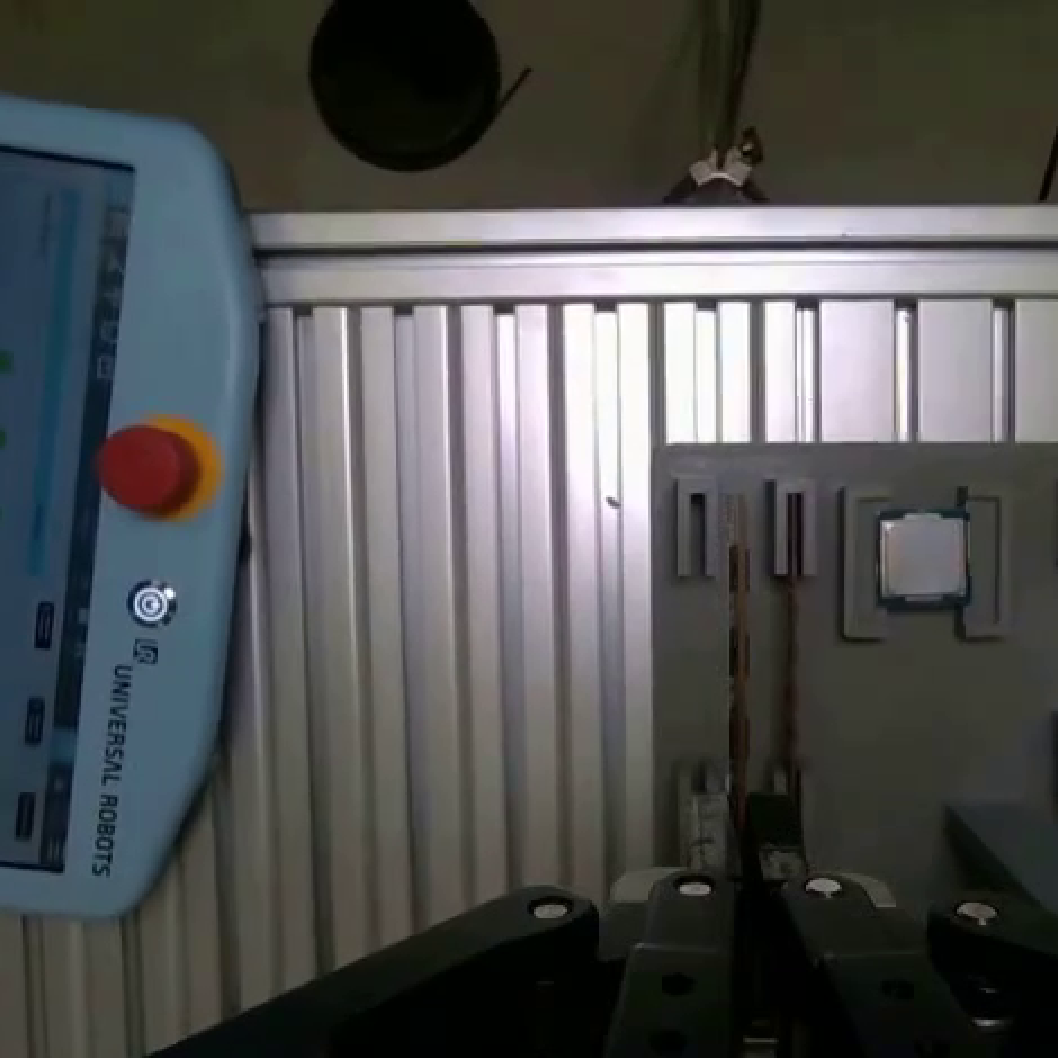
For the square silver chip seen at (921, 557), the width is 34 mm.
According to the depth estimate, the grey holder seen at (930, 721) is 353 mm from the camera.
